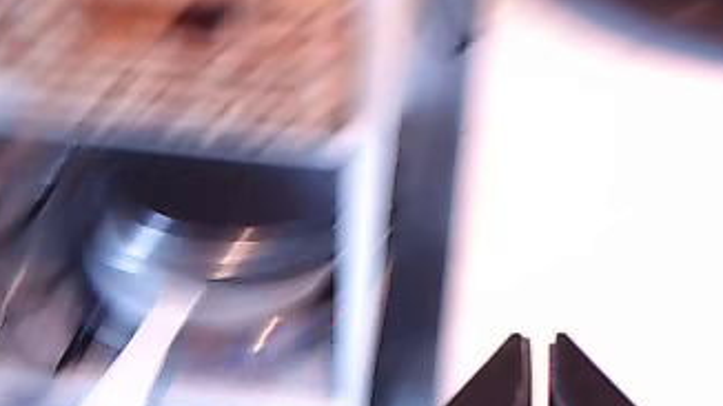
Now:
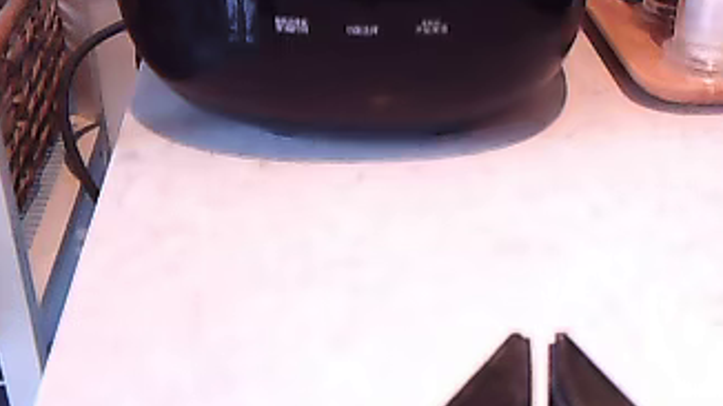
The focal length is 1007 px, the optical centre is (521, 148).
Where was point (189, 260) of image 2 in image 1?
[575, 150]
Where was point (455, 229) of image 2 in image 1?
out of view
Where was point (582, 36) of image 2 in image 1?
out of view
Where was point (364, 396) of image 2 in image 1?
out of view
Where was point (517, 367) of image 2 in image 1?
on the gripper
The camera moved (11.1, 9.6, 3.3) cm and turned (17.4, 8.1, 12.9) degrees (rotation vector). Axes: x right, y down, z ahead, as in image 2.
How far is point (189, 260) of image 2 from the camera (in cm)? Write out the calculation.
Match in image 1: (575, 150)
Lens distortion: small
With the camera's turn undone = (575, 150) rotated by (-17.4, -8.1, -12.9) degrees = (466, 467)
Parallax in x = 466 - 189 = 277 px
Pixels from centre = 466 - 521 = -55 px
Depth = (focal length * move right - pixels from centre * move ahead) / parallax = (1007 * 11.1 - (-55) * 3.3) / 277 = (11177.7 - (-181.5)) / 277 = 11359.2 / 277 = 41.0 cm
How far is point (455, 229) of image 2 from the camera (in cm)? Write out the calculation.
Match in image 1: out of view, so can't triangulate
Depth by eye: about 44.5 cm
